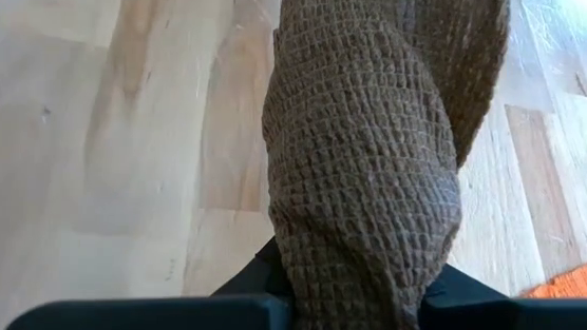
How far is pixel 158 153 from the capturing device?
14.0 centimetres

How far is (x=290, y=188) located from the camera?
0.072 meters

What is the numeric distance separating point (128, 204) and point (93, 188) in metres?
0.014

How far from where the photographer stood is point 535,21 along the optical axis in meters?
0.251

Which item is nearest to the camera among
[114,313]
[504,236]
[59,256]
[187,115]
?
[114,313]

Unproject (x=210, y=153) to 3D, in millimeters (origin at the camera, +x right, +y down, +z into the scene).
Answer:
(-35, -5, 146)

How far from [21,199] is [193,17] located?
0.355ft

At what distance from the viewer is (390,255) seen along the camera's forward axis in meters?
0.061

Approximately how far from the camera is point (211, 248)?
132 mm

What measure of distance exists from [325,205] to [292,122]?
2.1cm

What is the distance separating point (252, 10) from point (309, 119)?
5.18 inches

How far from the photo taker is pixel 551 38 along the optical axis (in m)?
0.248

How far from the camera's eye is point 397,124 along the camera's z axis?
70 mm

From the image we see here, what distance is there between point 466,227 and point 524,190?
5.1 centimetres

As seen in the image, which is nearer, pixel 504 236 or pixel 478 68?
pixel 478 68

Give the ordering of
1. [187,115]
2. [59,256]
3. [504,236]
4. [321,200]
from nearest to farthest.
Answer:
[321,200], [59,256], [187,115], [504,236]

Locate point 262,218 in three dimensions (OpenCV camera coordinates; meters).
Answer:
(-0.013, 0.022, 0.142)

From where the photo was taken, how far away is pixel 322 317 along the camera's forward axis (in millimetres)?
62

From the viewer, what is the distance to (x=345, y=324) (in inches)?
2.40

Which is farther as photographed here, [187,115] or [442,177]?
[187,115]

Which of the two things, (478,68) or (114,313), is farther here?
(478,68)

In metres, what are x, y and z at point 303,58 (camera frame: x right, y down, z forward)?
(0.002, -0.025, 0.079)

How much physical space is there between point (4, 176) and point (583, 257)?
272 millimetres
